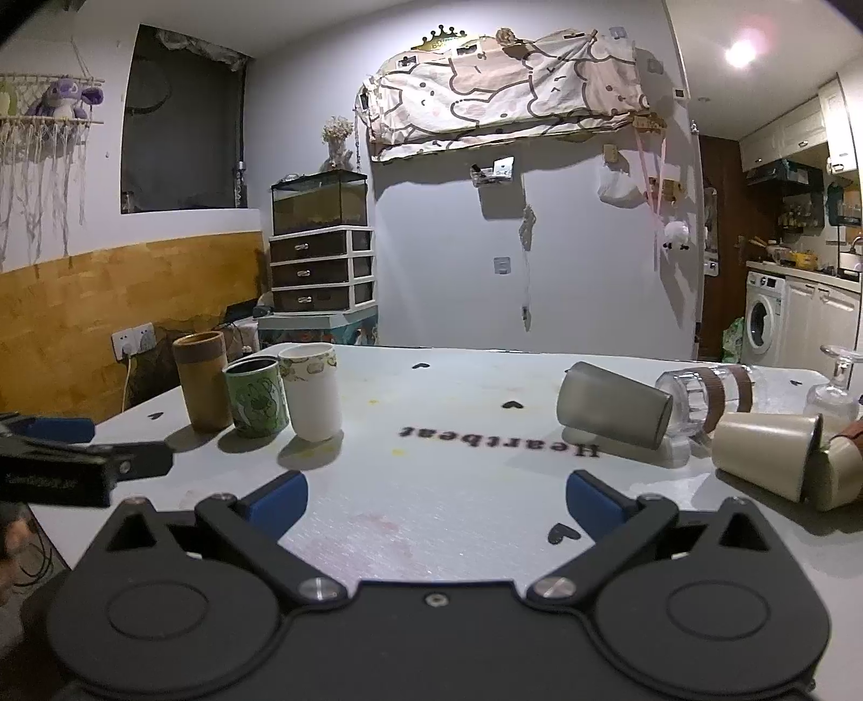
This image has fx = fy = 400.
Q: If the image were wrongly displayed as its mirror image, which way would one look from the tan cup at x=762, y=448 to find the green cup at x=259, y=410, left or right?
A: Right.
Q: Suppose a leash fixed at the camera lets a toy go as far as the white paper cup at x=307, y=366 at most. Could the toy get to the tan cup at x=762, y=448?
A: Yes.
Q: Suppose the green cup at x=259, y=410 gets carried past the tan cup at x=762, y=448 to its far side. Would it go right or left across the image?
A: Right.
